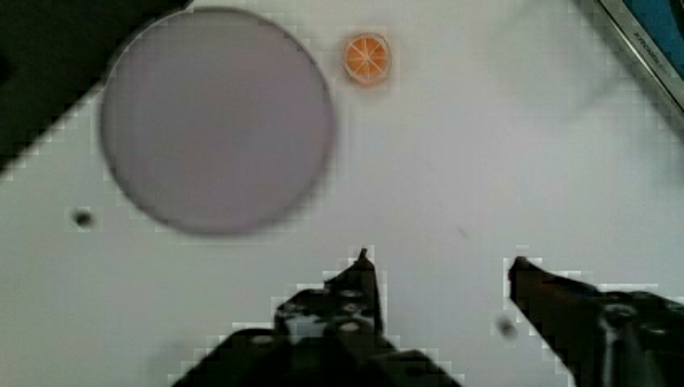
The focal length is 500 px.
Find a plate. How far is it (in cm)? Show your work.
Location: (216, 121)
Endpoints: (133, 40), (299, 205)
Size in the image = sqrt((299 - 133)**2 + (205 - 40)**2) = 234 px
Physical size ~ 24.3 cm
Distance from the camera = focal length * physical size / size in the image = 500 * 24.3 / 234 = 51.9 cm
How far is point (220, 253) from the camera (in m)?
0.54
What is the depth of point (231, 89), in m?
0.52
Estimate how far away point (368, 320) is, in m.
0.12
